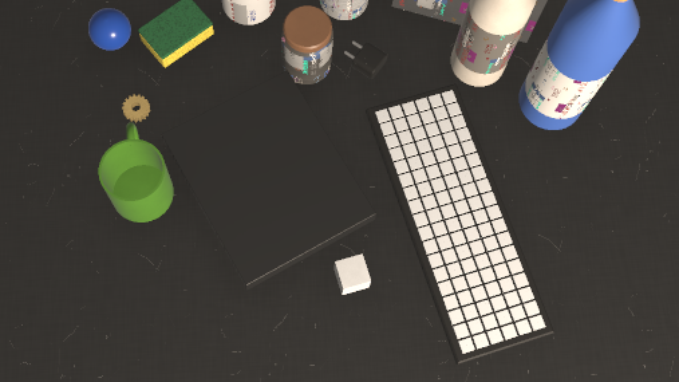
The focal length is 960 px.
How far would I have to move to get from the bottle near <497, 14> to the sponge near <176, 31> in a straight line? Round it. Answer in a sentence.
distance from the bottle near <497, 14> to the sponge near <176, 31> is roughly 0.4 m
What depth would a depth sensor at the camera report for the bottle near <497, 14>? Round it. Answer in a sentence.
The depth of the bottle near <497, 14> is 1.1 m.
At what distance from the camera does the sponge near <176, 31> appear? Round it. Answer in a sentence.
The scene depth at the sponge near <176, 31> is 1.3 m.
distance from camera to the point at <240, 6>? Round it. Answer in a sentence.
The distance from the camera to the point at <240, 6> is 1.3 m.
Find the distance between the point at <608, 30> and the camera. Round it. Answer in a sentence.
The point at <608, 30> has a depth from the camera of 1.1 m.
